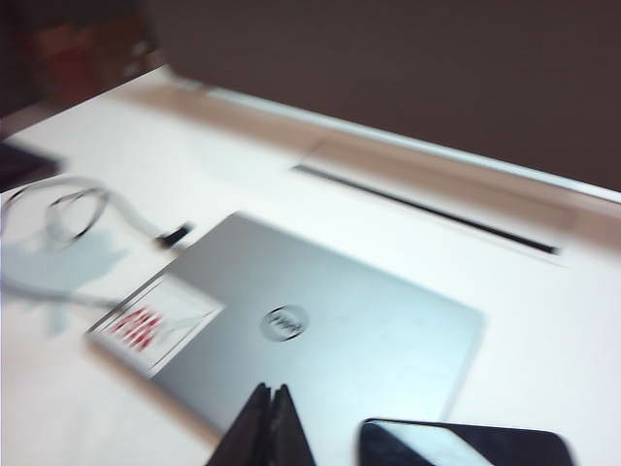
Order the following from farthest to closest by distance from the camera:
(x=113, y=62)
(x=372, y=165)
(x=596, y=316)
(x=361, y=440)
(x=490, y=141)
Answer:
(x=113, y=62) > (x=372, y=165) > (x=490, y=141) > (x=596, y=316) > (x=361, y=440)

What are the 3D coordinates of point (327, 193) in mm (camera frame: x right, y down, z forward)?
(16, -54, 623)

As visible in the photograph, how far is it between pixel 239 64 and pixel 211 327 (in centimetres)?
52.5

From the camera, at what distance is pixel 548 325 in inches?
17.32

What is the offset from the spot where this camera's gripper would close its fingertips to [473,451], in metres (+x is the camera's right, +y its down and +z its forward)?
(0.126, 0.127, 0.234)

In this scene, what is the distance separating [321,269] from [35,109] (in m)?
2.950

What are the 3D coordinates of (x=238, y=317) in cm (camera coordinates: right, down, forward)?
(-7.7, 8.6, 43.9)

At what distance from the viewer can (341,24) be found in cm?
61.7

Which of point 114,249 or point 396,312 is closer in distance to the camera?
point 396,312

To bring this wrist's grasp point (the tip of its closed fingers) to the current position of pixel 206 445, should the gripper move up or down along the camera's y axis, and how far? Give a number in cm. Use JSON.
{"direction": "down", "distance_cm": 13.9}

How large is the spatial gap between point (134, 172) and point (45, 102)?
259.1cm

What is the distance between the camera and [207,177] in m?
0.669

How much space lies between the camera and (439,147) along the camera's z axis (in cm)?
66.3

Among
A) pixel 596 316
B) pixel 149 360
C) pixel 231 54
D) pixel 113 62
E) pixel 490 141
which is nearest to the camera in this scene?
pixel 149 360

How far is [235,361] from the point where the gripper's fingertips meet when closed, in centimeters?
32.3

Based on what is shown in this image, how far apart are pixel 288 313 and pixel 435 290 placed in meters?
0.162

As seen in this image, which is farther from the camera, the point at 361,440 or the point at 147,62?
the point at 147,62

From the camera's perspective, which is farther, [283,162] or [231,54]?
[231,54]

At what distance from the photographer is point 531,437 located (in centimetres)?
34.2

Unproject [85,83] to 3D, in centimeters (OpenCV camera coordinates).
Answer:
(-132.1, -85.3, 254.5)

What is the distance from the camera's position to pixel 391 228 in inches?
22.07

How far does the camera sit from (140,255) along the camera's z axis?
54.2 cm

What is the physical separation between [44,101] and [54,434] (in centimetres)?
296.0

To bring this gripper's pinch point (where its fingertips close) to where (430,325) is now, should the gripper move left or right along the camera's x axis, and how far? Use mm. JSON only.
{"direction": "right", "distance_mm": 118}

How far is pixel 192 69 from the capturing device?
865mm

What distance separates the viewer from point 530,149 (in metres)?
0.585

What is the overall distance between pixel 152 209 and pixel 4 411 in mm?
296
